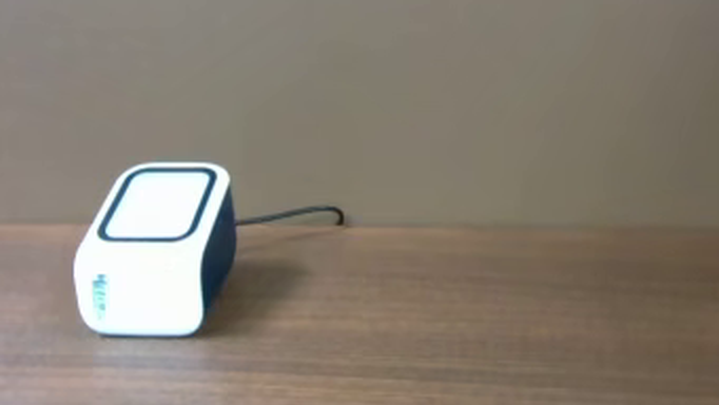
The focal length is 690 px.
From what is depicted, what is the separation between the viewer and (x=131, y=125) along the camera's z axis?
64.9 centimetres

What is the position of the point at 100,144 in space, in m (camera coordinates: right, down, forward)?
(-0.238, -0.053, 0.662)

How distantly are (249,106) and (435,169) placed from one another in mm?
174

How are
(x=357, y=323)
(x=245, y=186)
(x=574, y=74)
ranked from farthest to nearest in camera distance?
1. (x=245, y=186)
2. (x=574, y=74)
3. (x=357, y=323)

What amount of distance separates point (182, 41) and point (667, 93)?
0.413m

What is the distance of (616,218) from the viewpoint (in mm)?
609

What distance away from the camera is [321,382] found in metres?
0.428

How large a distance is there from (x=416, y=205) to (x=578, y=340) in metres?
0.229

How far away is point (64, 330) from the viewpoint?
51.0 centimetres

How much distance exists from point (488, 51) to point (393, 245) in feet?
0.606

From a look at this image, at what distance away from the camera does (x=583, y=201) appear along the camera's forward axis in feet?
1.994

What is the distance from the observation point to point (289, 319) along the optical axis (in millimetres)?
503

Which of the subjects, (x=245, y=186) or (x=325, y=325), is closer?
(x=325, y=325)

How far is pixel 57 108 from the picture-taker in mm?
654

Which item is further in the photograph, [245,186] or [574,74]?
[245,186]

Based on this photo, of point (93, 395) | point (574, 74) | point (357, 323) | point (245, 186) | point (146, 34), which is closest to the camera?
point (93, 395)

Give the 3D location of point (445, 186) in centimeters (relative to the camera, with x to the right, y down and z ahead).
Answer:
(8.0, -1.4, 62.4)

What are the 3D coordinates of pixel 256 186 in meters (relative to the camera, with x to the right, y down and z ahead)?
(-0.095, -0.014, 0.654)

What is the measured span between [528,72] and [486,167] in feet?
0.299

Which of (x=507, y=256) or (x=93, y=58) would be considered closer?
(x=507, y=256)

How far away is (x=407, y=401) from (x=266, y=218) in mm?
301

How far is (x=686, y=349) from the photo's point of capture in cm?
42.9

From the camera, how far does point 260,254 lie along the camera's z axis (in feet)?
1.990
